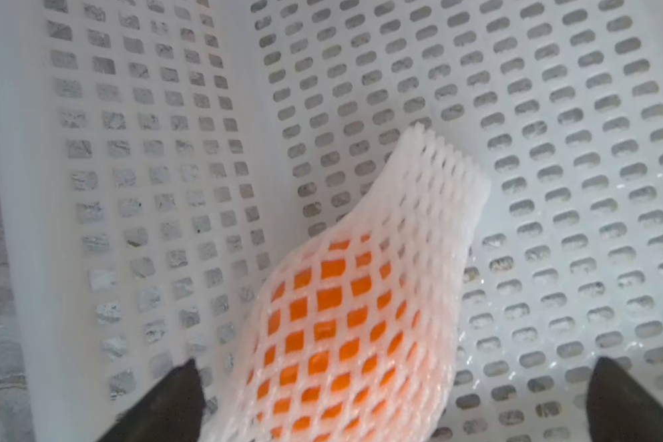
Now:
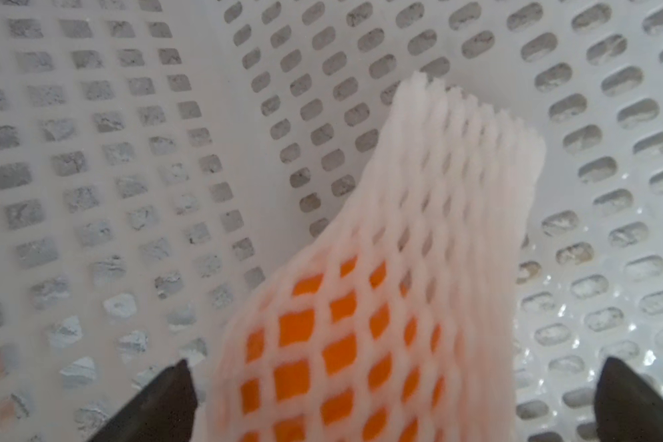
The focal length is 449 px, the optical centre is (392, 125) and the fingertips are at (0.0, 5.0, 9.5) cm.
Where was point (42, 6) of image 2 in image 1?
[145, 31]
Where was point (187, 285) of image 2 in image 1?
[219, 254]
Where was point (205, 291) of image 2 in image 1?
[230, 263]
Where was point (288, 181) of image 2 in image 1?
[296, 191]
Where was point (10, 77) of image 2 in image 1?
[123, 78]
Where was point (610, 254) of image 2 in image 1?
[524, 266]
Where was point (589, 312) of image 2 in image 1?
[507, 306]
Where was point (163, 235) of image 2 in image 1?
[207, 213]
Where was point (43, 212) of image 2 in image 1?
[134, 180]
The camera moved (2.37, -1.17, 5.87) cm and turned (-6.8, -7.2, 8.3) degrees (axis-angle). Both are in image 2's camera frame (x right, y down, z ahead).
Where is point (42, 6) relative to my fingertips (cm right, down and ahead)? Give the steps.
Match in image 1: (145, 31)
Lens distortion: small
With the camera's turn undone = (145, 31) rotated by (6.8, 7.2, -8.3) degrees = (194, 13)
Parallax in x = 194 − 42 = 152 px
Pixels from centre = 194 − 392 = -198 px
Depth = (focal length × move right − pixels from centre × move ahead) ÷ parallax = (449 × 2.37 − (-198) × 5.87) ÷ 152 = (1064.13 − (-1162.26)) ÷ 152 = 2226.39 ÷ 152 = 14.6 cm
Right of the camera ≈ -11.4 cm
Down from the camera ≈ -3.6 cm
Offset = (right, down, depth) − fingertips = (-11.4, -3.6, 14.6) − (0.0, 5.0, 9.5) = (-11.4, -8.6, 5.1) cm
Between the fingers? no
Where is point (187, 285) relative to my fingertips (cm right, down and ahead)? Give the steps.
Match in image 1: (219, 254)
Lens distortion: small
With the camera's turn undone = (219, 254) rotated by (6.8, 7.2, -8.3) degrees = (300, 212)
Parallax in x = 300 − 187 = 113 px
Pixels from centre = 300 − 392 = -92 px
Depth = (focal length × move right − pixels from centre × move ahead) ÷ parallax = (449 × 2.37 − (-92) × 5.87) ÷ 113 = (1064.13 − (-540.04)) ÷ 113 = 1604.17 ÷ 113 = 14.2 cm
Right of the camera ≈ -6.5 cm
Down from the camera ≈ 4.7 cm
Offset = (right, down, depth) − fingertips = (-6.5, 4.7, 14.2) − (0.0, 5.0, 9.5) = (-6.5, -0.3, 4.7) cm
Between the fingers? no
